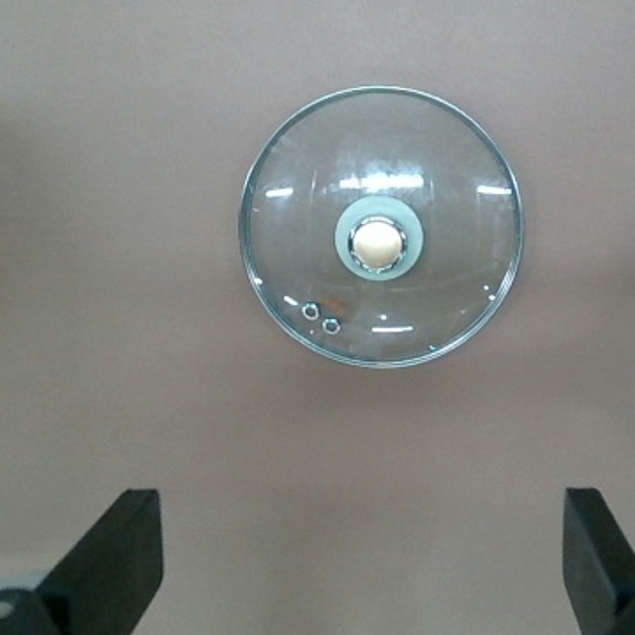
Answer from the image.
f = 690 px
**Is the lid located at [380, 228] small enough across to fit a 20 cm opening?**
no

